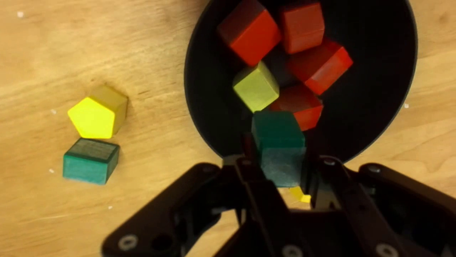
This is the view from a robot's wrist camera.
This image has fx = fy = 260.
The green block at pixel x=279, y=130 — how long is it? Answer in millimeters. A rough figure will do.
=> 49 millimeters
What's the grasp width for the green block at pixel x=279, y=130? Answer in millimeters. A rough figure will do.
=> 26 millimeters
Farther one, the green block at pixel x=279, y=130 or the pale yellow block at pixel x=257, y=87?
=> the pale yellow block
How far from the pale yellow block at pixel x=257, y=87 is the green block at pixel x=279, y=130? Answer in millimeters. A rough figure will do.
=> 85 millimeters
